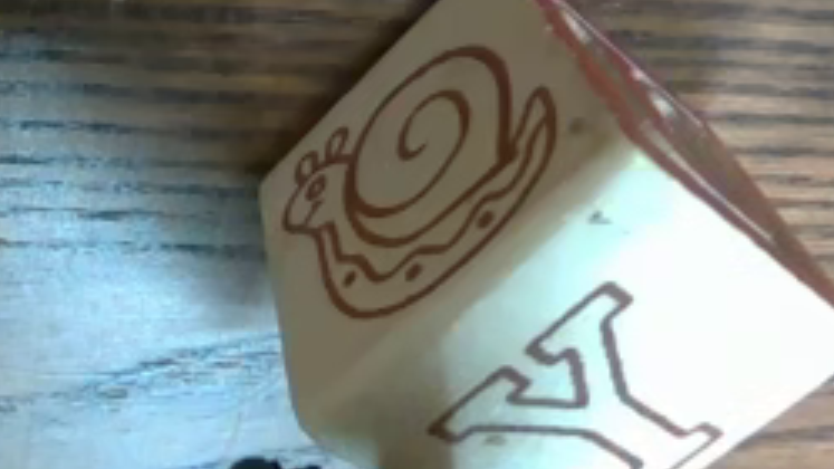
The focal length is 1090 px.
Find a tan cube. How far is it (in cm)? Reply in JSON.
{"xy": [561, 313], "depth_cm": 7.5}
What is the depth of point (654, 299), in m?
0.075
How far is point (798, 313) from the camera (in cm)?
7.6
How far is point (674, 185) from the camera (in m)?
0.070
